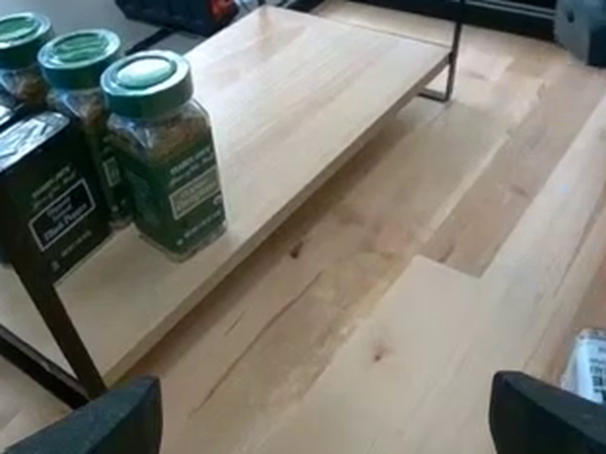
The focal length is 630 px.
Q1. Compute the real length of the green-lidded spice jar @ 160,121. Use cm.
A1. close to 11.2 centimetres

Q2. Before I pick it up, is the green-lidded spice jar @ 160,121 wider than 10 centimetres?
A2. no

Q3. Tell me how far it is between the green-lidded spice jar @ 160,121 and the green lid @ 146,78. Use cm.
A3. Approximately 2.1 centimetres.

Q4. Please work out how wide the green lid @ 146,78 is. Use cm.
A4. 4.3 centimetres, roughly.

